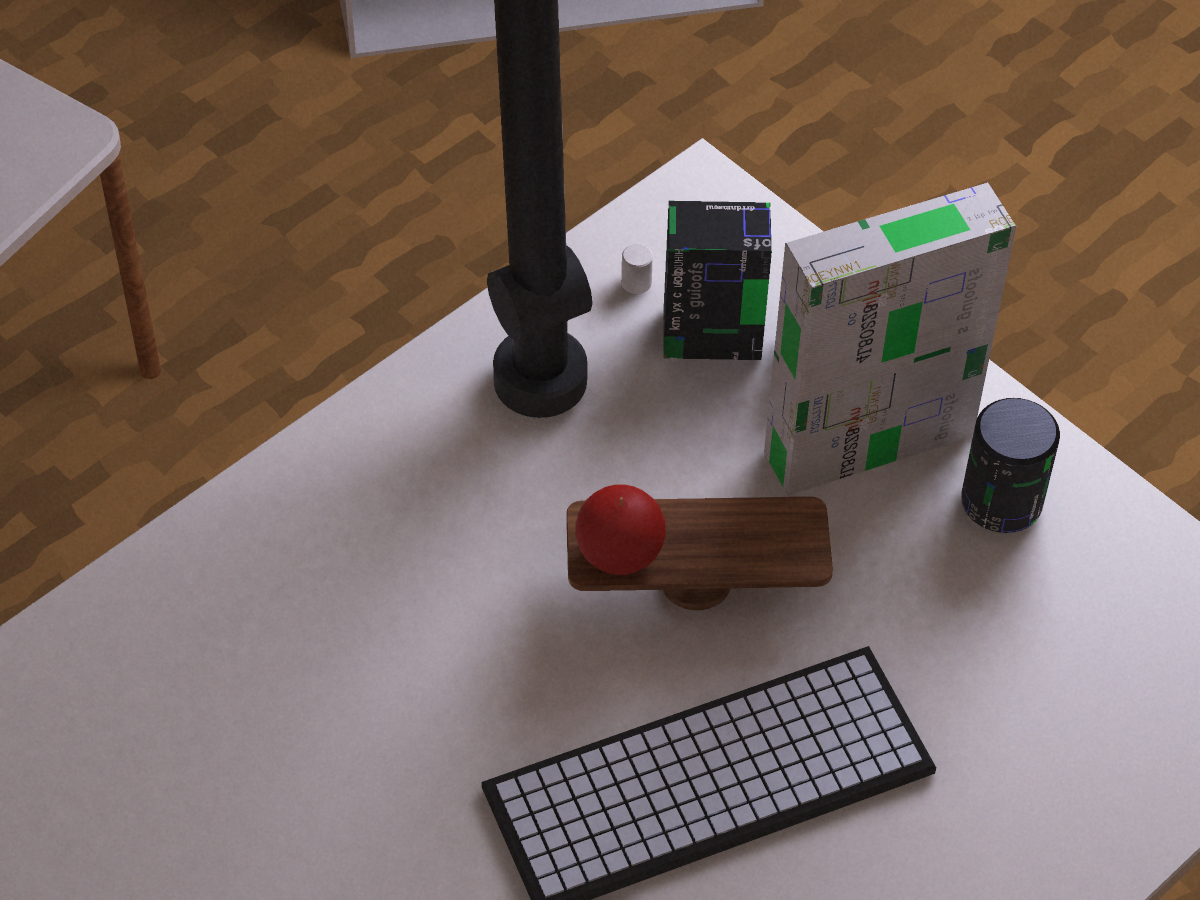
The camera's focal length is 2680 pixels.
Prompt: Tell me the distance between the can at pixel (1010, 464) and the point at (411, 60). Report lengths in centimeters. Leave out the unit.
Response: 187

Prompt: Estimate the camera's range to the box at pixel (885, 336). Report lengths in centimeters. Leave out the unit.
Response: 229

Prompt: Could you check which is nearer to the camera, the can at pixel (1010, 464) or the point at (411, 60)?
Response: can at pixel (1010, 464)

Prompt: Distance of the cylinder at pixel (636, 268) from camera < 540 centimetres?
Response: yes

